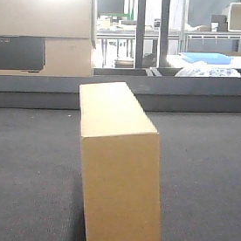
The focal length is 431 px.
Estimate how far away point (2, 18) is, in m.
1.01
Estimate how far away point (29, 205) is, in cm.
53.8
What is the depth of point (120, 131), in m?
0.30
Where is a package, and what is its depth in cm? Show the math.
Pixel: (120, 167)
Endpoints: (82, 174), (160, 170)
Apparent span = sqrt((160 - 82)^2 + (174 - 170)^2) = 78 px
Real span ≈ 5.5 cm
Distance from the camera = focal length * real span / apparent span = 431 * 5.5 / 78 = 30.4 cm
